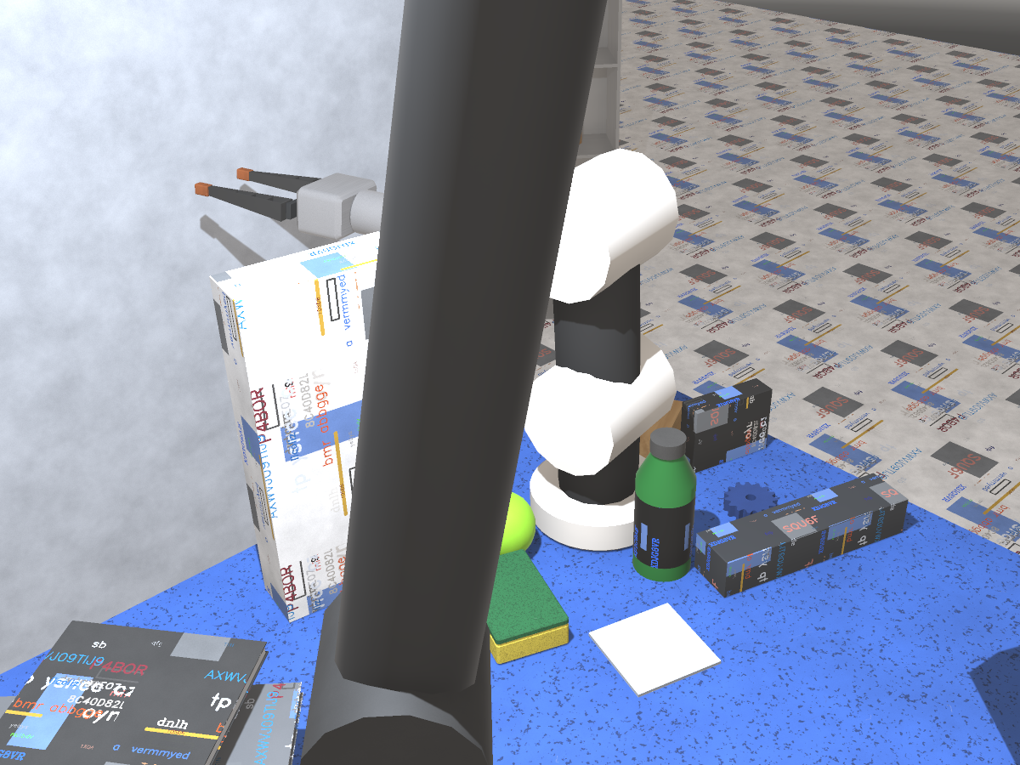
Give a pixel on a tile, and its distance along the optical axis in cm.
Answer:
(654, 649), 91.4 cm

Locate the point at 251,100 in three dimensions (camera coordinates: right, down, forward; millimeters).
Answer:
(-291, -316, 1268)

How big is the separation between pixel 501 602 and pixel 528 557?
0.06m

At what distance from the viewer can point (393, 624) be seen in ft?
1.78

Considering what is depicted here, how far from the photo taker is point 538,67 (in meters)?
0.41

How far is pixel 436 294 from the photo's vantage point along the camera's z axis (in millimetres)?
455

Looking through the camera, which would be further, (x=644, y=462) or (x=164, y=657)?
(x=644, y=462)

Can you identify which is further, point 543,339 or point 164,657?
point 543,339

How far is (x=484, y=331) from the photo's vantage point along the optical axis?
1.520ft

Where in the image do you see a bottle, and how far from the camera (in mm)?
(664, 508), 949 mm

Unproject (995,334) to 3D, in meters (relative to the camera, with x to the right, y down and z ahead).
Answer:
(1.238, -0.122, 2.878)

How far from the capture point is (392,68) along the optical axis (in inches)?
54.40

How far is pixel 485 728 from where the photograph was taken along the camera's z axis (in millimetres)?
588

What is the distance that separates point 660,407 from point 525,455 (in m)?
0.20

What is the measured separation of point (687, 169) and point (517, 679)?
327.6 cm

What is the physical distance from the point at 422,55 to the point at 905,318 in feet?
9.07

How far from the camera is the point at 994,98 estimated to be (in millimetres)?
4566

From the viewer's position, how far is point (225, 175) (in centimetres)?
128.0
